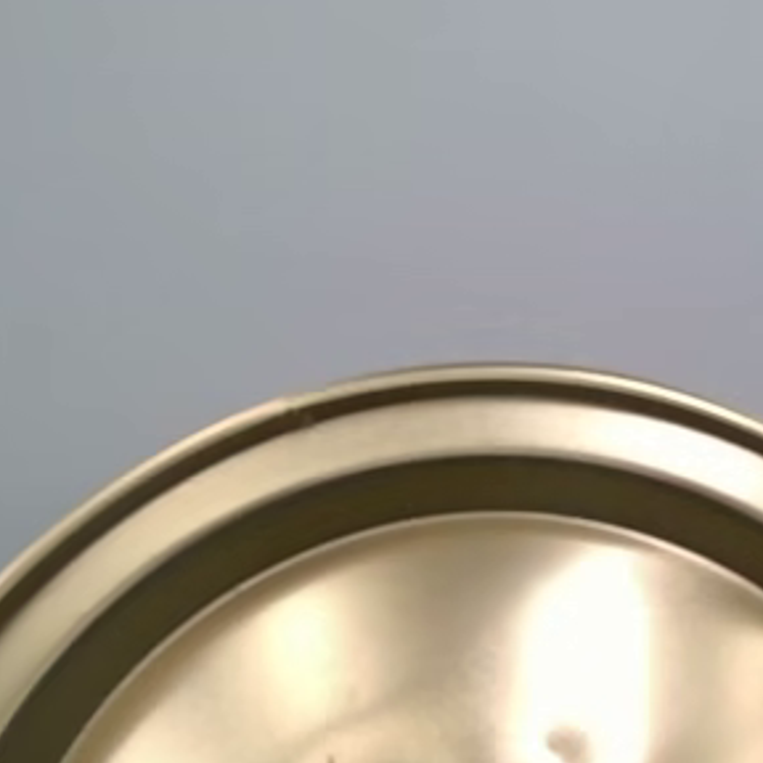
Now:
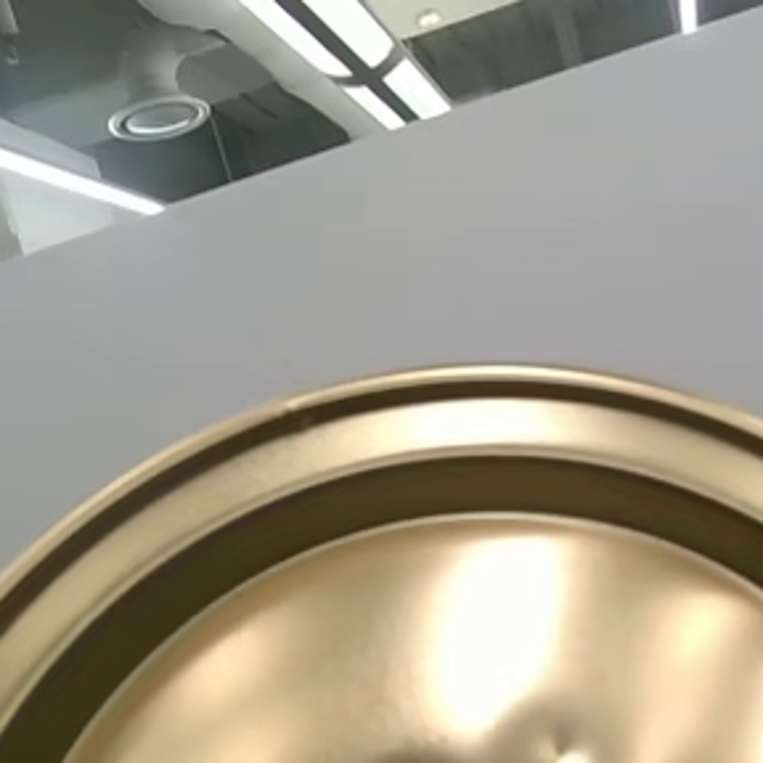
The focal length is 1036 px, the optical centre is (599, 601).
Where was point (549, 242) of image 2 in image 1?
[308, 66]
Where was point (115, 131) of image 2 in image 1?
out of view
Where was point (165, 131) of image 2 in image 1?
out of view
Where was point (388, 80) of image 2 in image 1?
out of view
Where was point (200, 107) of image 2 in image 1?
out of view
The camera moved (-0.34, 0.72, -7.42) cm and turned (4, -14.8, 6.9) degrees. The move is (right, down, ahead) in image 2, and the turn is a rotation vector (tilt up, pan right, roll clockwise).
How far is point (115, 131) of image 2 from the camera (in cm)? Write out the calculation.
Same point in image 1: out of view, so can't triangulate
Depth ≈ 337.6 cm
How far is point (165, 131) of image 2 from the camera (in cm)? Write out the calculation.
Same point in image 1: out of view, so can't triangulate
Depth ≈ 335.7 cm
